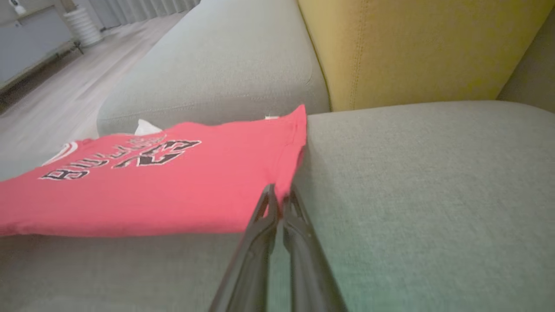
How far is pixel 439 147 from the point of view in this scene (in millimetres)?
225

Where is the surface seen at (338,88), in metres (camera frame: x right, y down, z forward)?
(0.122, -0.170, 0.425)

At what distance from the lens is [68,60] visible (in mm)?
2204

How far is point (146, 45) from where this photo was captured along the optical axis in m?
2.020

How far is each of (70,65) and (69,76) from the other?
43.5 centimetres

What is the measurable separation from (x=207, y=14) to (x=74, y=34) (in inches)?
98.84

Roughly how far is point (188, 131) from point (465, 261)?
12.13 inches

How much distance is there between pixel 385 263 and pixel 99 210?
0.227 m

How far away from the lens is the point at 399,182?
0.198 meters

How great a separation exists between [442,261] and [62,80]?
2.742 m

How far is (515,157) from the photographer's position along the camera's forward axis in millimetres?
205

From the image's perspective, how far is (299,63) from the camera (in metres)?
0.483

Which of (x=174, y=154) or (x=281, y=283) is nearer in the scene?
(x=281, y=283)

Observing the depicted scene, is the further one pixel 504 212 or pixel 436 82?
pixel 436 82

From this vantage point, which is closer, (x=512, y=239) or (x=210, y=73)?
(x=512, y=239)

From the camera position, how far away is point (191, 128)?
0.289 m

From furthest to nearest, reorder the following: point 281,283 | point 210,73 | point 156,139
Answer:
point 210,73
point 156,139
point 281,283

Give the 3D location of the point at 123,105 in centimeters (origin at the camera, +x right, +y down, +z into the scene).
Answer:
(-34.8, -15.2, 47.2)

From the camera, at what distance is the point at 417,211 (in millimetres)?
177

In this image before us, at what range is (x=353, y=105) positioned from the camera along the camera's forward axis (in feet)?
1.336

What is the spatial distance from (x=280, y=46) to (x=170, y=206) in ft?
1.694

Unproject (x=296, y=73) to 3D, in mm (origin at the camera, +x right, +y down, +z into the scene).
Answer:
(40, -216, 459)

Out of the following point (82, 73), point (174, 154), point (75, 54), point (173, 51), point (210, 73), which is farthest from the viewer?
point (75, 54)
